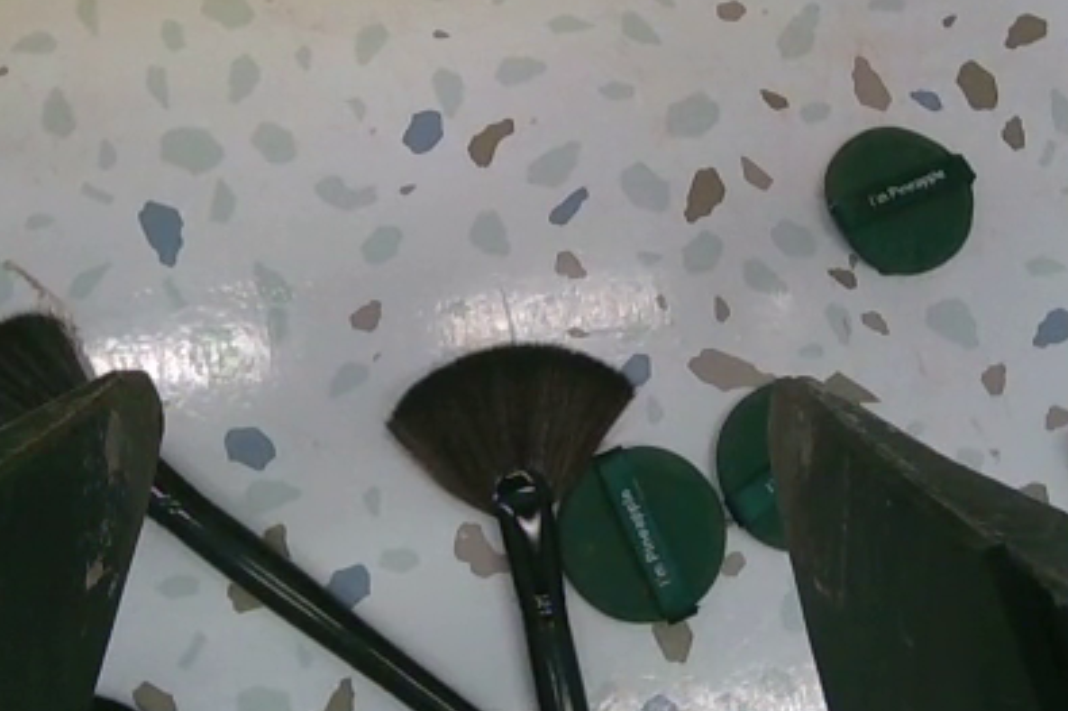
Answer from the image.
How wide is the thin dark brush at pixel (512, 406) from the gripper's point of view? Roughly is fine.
5 cm

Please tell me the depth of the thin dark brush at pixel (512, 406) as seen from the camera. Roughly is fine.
32 cm

